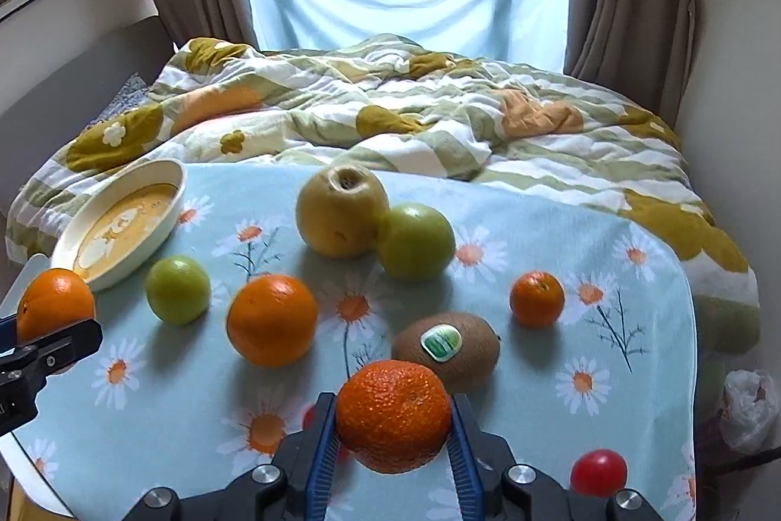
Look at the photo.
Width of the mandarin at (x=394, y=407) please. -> Close to 3.4 centimeters.
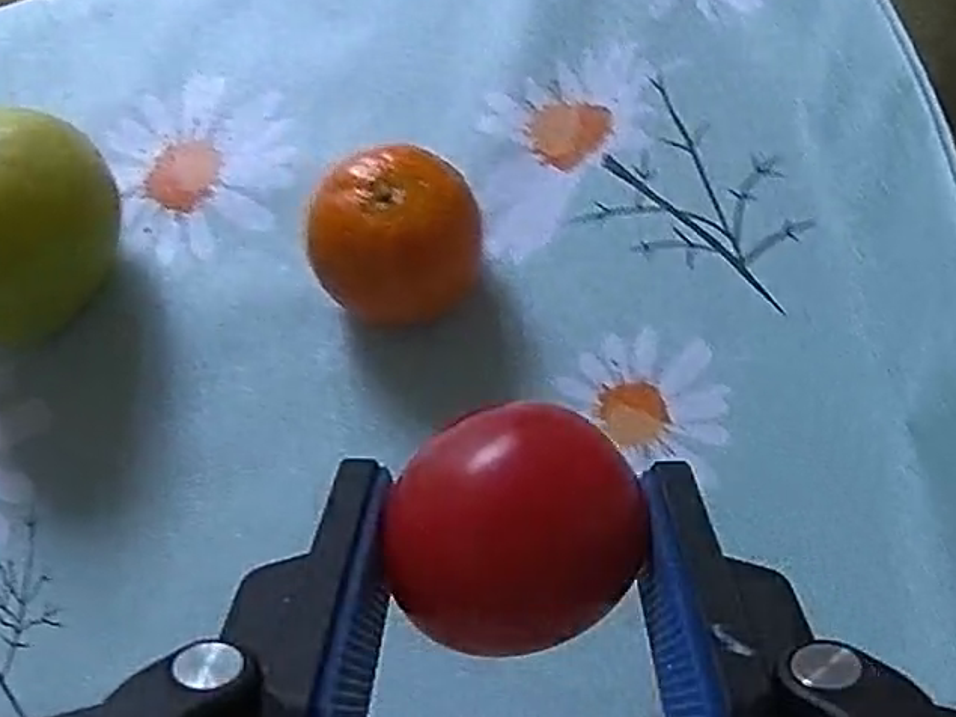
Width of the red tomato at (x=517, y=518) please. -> Close to 3.1 centimeters.
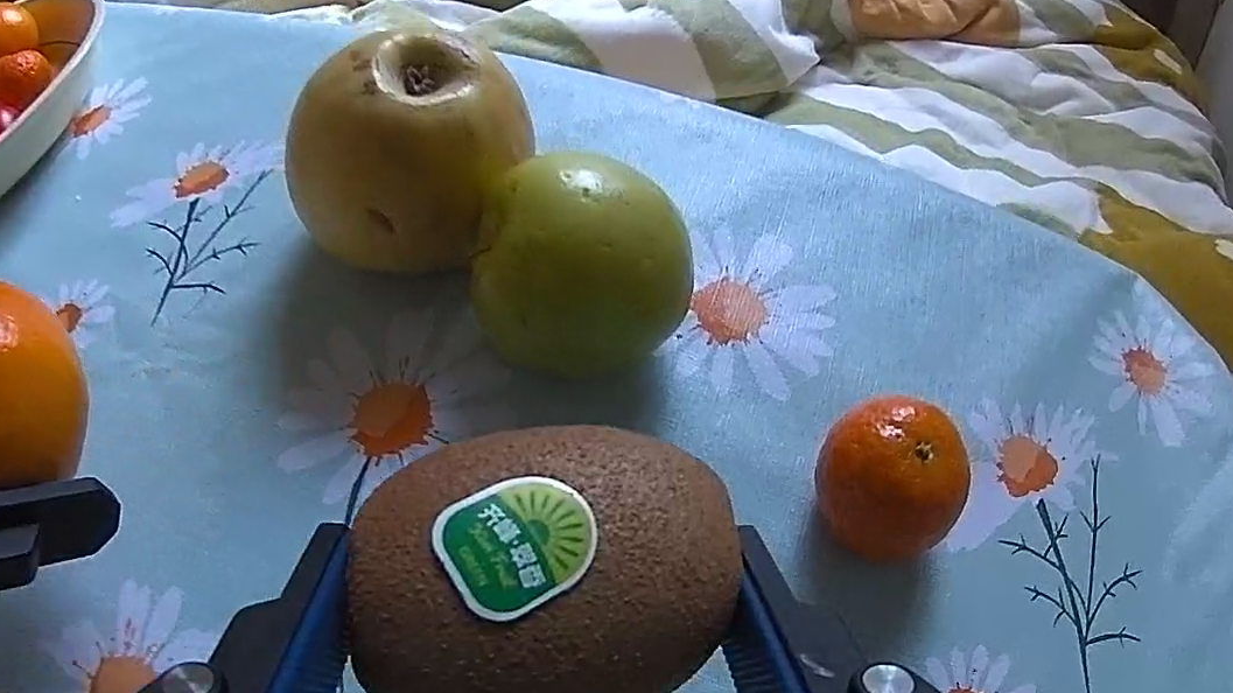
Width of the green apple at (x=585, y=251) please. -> Close to 5.0 centimeters.
